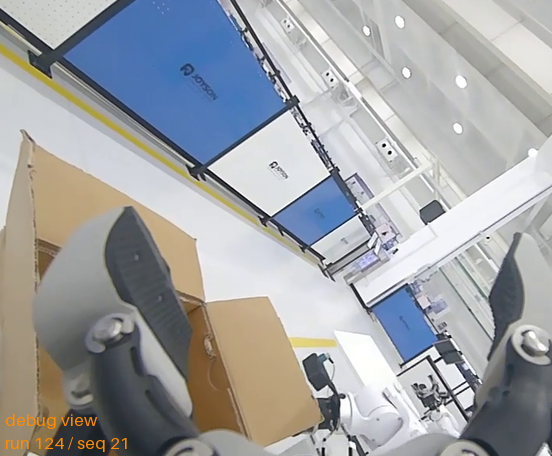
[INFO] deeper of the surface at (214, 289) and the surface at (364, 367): the surface at (214, 289)
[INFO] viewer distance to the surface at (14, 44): 7 ft
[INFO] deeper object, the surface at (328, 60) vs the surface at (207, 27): the surface at (328, 60)
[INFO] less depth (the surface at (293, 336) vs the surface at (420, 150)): the surface at (293, 336)
